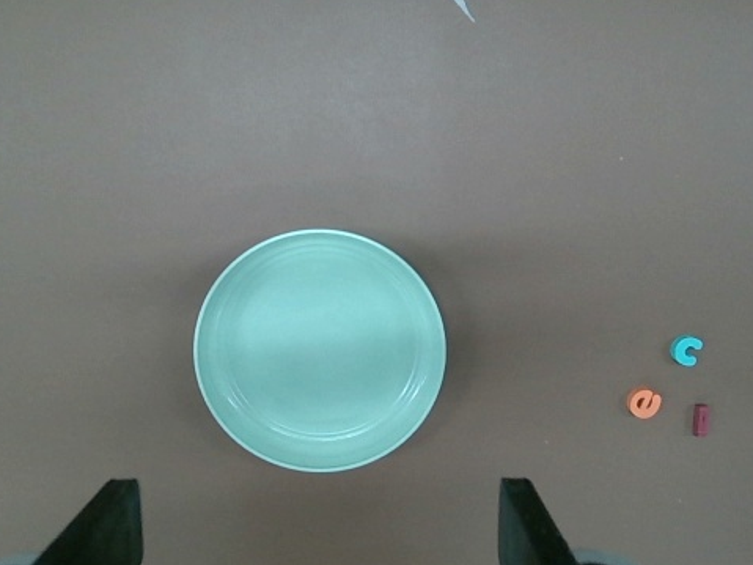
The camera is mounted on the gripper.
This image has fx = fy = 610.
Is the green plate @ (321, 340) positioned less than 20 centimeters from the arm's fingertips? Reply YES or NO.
NO
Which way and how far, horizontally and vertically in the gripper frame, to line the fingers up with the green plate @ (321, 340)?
2.2 centimeters left and 3.2 centimeters down
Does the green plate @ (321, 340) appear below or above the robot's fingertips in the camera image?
above
